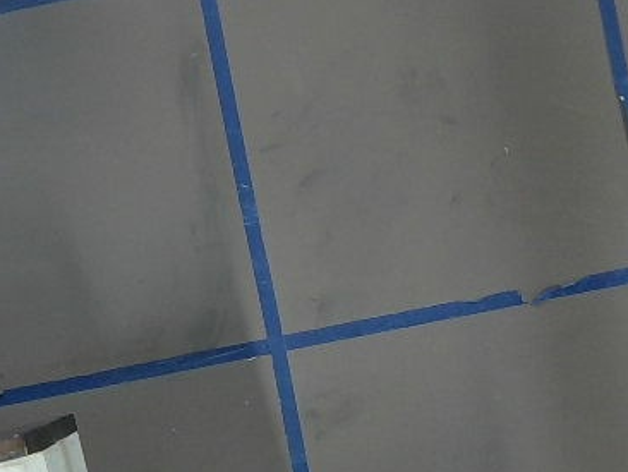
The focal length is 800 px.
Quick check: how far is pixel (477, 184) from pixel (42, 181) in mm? The distance is about 270 mm.
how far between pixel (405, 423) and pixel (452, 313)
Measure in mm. They're about 74 mm apart.
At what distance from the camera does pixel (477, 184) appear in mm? 507 mm from the camera.
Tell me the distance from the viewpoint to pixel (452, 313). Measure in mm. 502 mm from the camera.
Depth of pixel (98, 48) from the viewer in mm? The camera is 493 mm from pixel (98, 48).
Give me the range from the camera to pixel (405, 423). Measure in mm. Its depth is about 497 mm.
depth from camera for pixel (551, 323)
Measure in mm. Estimated at 506 mm.
